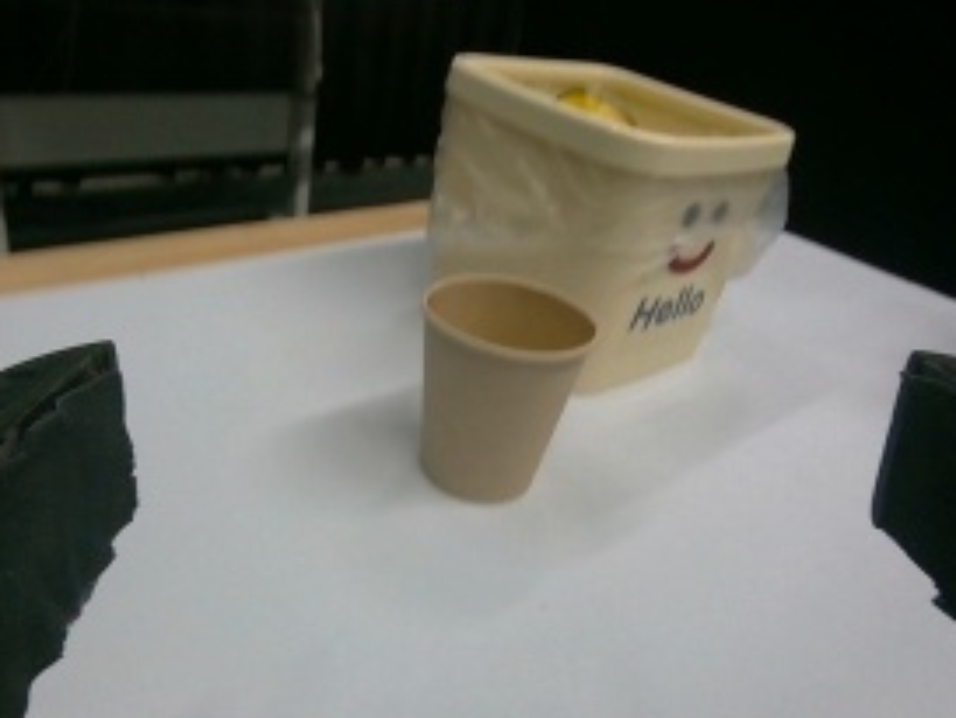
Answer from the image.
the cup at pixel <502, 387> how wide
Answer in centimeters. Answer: about 5.9 centimeters
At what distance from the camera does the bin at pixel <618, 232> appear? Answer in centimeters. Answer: about 37.3 centimeters
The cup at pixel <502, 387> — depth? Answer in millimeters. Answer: about 297 millimeters
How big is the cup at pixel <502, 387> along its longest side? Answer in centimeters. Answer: about 9.8 centimeters
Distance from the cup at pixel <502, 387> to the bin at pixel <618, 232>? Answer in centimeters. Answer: about 12.3 centimeters
